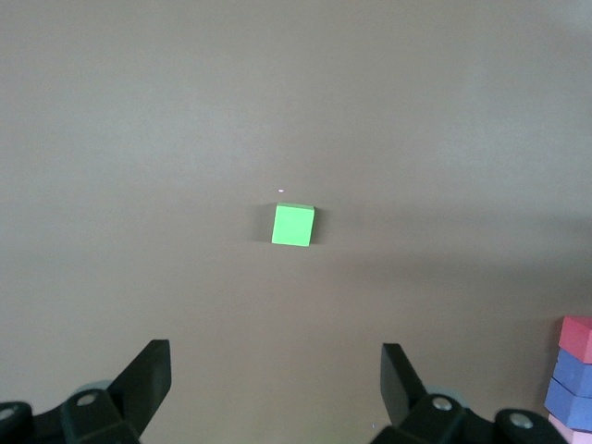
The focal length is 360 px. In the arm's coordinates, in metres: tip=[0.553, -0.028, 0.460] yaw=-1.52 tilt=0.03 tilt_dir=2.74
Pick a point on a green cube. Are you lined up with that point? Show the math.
Green cube: at (292, 227)
Where the gripper would land: (296, 235)
Gap right in the image ~ -0.005 m
Gap up in the image ~ 0.013 m
Image right, in the arm's axes = (cos(yaw), sin(yaw)) = (cos(-1.52), sin(-1.52)) = (0.051, -0.999)
Image up, in the arm's axes = (-sin(yaw), cos(yaw)) = (0.999, 0.051)
Move = gap right * image right + gap up * image up = -0.005 * (0.051, -0.999) + 0.013 * (0.999, 0.051) = (0.013, 0.006) m
Goal = tip + move = (0.553, -0.028) + (0.013, 0.006) = (0.566, -0.022) m
Distance to move = sqrt(0.013**2 + 0.006**2) = 0.014 m
Lined up (within 0.02 m)? 0.014 < 0.02, so yes
